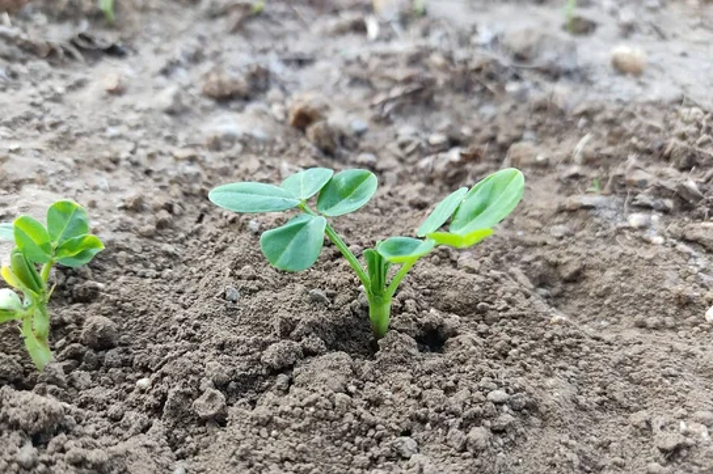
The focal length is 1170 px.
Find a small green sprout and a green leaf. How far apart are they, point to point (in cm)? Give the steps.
Small green sprout: at (353, 197), depth ~ 31.2 cm
Green leaf: at (252, 198), depth ~ 30.7 cm
Difference across the image ~ 2.7 cm
Depth difference = 31.2 - 30.7 = 0.5 cm
Straight-line distance = sqrt(difference across the image**2 + depth difference**2) = sqrt(2.7**2 + 0.5**2) = 2.7 cm
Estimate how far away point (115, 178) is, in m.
0.372
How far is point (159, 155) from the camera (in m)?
0.389
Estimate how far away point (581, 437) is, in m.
0.299
